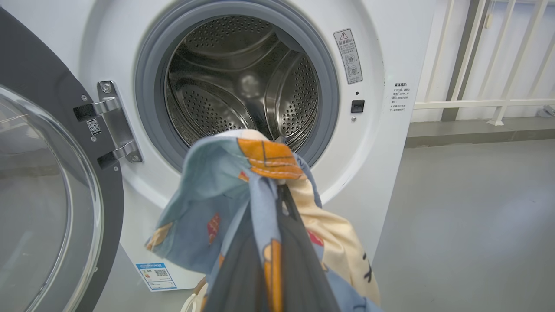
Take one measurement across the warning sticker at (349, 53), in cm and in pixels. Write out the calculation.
True size ≈ 8.1 cm
Edge pixels: (342, 30), (357, 81)
Size in the image = √((357 - 342)² + (81 - 30)²) = 53 px
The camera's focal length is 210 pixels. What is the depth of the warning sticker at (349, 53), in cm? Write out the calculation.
Distance = focal length × true size / size in the image = 210 × 8.1 / 53 = 32.1 cm
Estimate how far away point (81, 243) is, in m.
0.223
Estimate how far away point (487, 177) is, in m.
0.872
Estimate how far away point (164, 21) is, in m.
0.273
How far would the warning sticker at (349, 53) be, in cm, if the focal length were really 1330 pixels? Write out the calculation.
Distance = focal length × true size / size in the image = 1330 × 8.1 / 53 = 203.3 cm
